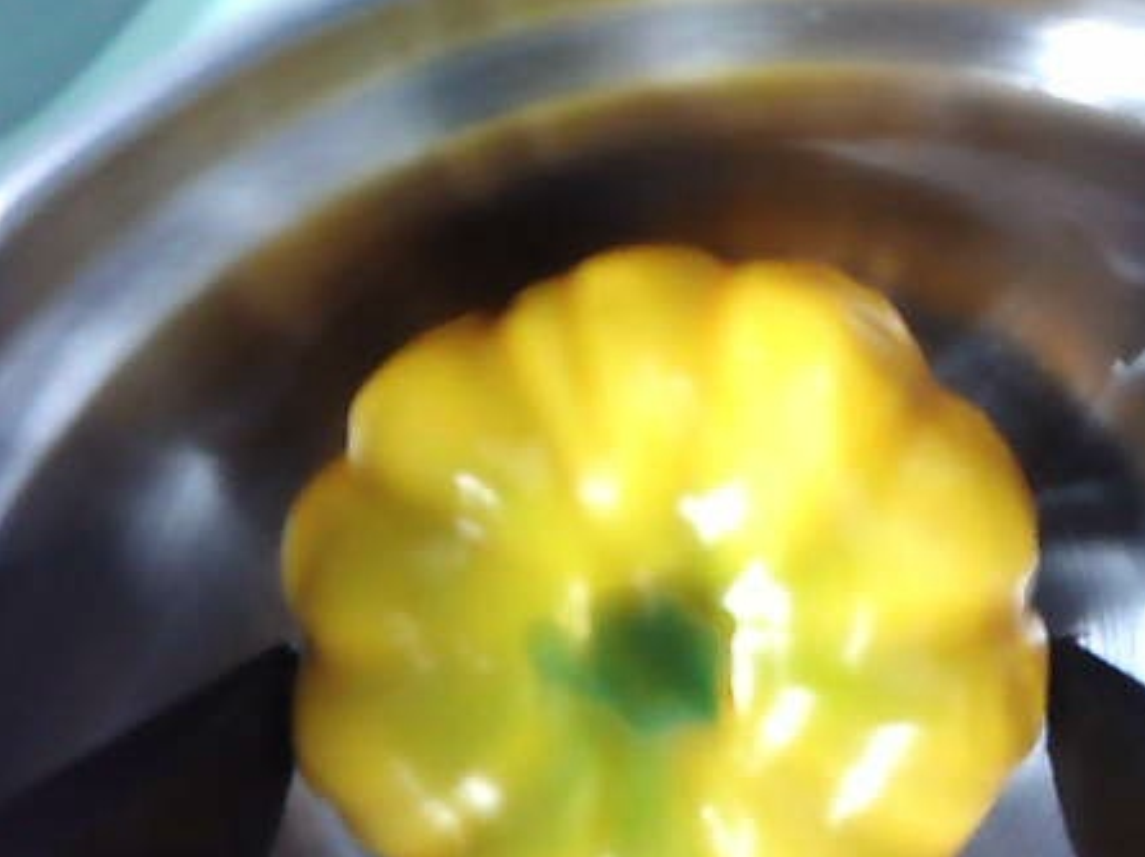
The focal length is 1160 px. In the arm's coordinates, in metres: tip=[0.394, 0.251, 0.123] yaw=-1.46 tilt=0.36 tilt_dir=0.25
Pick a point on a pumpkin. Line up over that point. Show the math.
Pumpkin: at (667, 613)
Spot straight below the gripper: (680, 681)
Error right in the image ≈ 0.000 m
Error up in the image ≈ 0.012 m
Image right, in the arm's axes = (cos(yaw), sin(yaw)) = (cos(-1.46), sin(-1.46)) = (0.111, -0.994)
Image up, in the arm's axes = (-sin(yaw), cos(yaw)) = (0.994, 0.111)
Move = error right × image right + error up × image up = 0.000 × (0.111, -0.994) + 0.012 × (0.994, 0.111) = (0.012, 0.001) m
New position = tip + move = (0.394, 0.251) + (0.012, 0.001) = (0.406, 0.252) m
Distance to move = √(0.012² + 0.001²) = 0.012 m
Lined up to begin with (within 0.02 m)? 0.012 < 0.02, so yes
